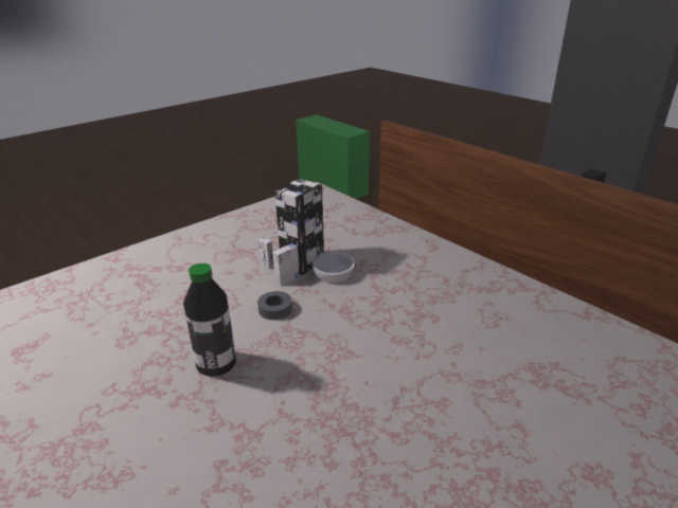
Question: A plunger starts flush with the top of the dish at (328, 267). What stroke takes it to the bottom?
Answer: 0.020 metres

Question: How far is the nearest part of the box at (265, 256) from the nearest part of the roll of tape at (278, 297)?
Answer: 0.104 metres

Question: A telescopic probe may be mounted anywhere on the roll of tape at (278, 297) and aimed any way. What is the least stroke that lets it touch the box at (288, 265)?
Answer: 0.044 metres

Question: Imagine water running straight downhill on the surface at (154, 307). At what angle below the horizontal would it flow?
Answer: 0°

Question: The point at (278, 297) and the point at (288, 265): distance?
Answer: 0.077 metres

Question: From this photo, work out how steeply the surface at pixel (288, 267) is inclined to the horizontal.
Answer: 90°

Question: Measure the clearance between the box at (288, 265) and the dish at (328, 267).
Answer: 0.026 metres

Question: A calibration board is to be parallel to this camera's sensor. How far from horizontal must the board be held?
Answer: 60°

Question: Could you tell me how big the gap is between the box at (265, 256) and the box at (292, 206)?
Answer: 0.013 metres

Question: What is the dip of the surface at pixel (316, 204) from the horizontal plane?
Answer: 90°

